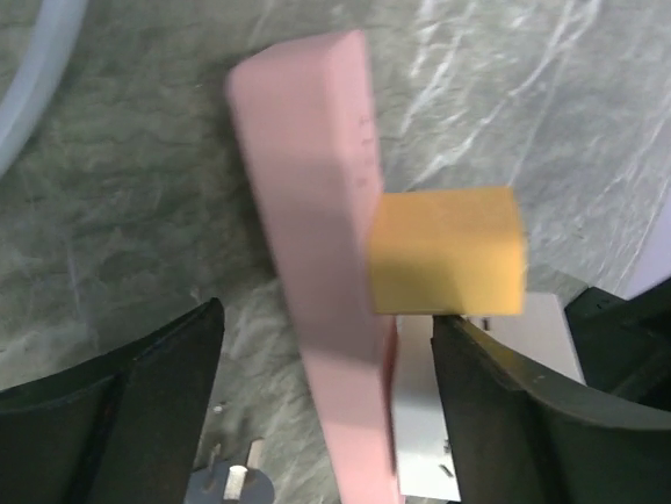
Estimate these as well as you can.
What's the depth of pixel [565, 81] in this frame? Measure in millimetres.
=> 261 mm
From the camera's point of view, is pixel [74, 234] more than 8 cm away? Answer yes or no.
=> yes
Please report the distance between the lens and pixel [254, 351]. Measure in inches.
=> 7.2 in
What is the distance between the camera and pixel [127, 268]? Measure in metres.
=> 0.134 m
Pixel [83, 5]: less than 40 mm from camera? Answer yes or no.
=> no
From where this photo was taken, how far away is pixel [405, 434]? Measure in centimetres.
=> 15.0 cm
